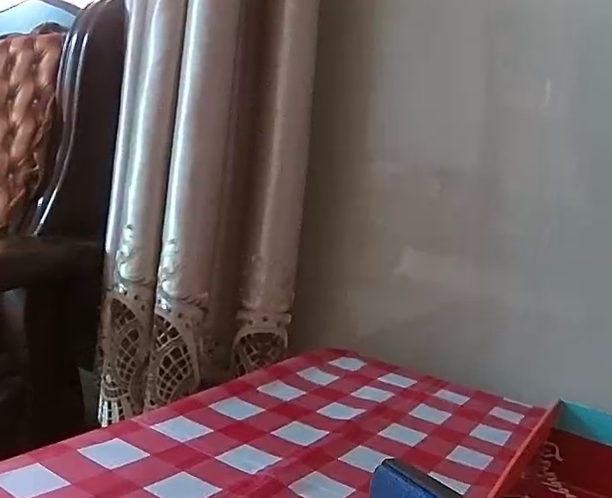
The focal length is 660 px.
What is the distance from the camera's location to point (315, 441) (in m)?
0.441

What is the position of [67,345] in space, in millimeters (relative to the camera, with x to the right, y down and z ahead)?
(-278, 113, 726)

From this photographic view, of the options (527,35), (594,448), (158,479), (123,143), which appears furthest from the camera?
(123,143)

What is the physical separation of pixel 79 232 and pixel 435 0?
1.624ft

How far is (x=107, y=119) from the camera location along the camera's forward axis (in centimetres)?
76.2

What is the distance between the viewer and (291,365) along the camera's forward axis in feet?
1.996

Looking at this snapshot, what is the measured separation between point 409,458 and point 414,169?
352 mm

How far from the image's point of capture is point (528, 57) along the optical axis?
0.641m

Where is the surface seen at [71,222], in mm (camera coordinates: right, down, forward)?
(-276, -34, 743)

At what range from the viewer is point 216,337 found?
69.0 centimetres

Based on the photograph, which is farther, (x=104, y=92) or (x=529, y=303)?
(x=104, y=92)

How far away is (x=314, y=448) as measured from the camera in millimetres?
431

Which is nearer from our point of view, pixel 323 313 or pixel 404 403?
pixel 404 403

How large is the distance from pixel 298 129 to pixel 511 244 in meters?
0.254

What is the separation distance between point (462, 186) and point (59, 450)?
1.591 ft

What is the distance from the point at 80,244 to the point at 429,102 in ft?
1.397

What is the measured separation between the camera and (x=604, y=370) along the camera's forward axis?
606 millimetres

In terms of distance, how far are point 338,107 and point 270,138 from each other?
103 millimetres

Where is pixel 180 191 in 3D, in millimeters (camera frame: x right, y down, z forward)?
(-125, -58, 652)

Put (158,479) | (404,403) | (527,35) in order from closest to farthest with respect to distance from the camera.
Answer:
(158,479)
(404,403)
(527,35)

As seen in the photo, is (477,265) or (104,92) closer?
(477,265)

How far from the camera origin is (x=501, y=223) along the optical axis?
0.659 metres

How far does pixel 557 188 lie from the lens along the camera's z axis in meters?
0.631
